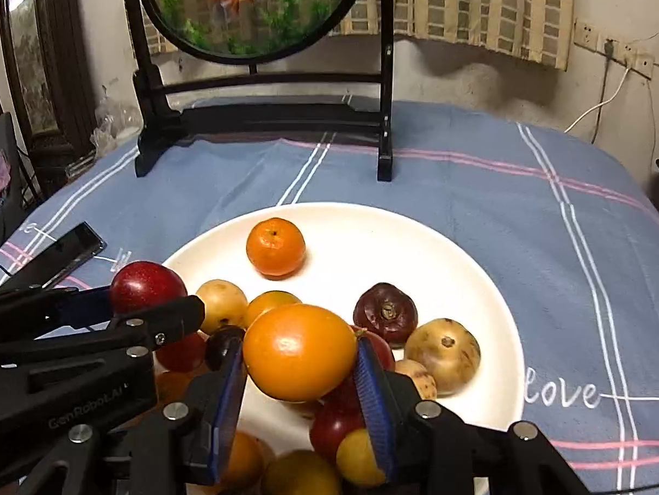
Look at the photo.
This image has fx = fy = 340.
Operator: Is the orange fruit seen at x=299, y=352 too wide for a parallel gripper with a 60 millimetres stroke?
Robot: No
Operator: Keeping the camera still, which direction would the white plate seen at x=443, y=239 have to move to be centred left-to-right in the image? Answer left or right.
Robot: Left
Operator: Across the image, toward the white plate seen at x=443, y=239, which way does the orange fruit seen at x=299, y=352 need to go? Left or right?
Robot: Right
Operator: Which way does the orange fruit seen at x=299, y=352 need to move relative to the camera to reach the white plate seen at x=443, y=239, farther or closer?
Robot: Farther
